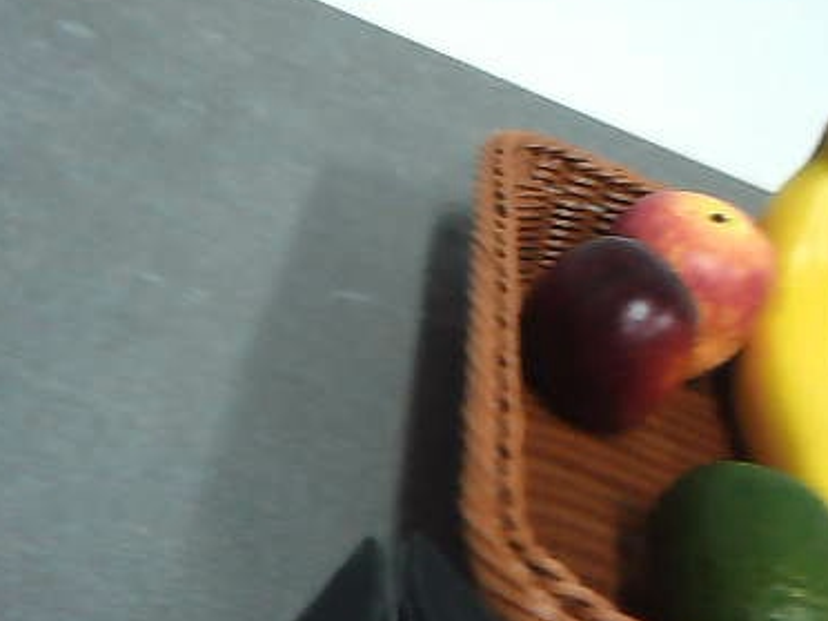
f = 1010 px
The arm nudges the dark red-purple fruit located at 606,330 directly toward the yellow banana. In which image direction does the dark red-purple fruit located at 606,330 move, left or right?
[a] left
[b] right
[b] right
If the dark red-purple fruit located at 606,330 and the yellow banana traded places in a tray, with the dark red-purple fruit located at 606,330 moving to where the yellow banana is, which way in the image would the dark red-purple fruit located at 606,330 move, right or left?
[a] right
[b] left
[a] right
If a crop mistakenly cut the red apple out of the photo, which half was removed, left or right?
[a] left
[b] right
[b] right
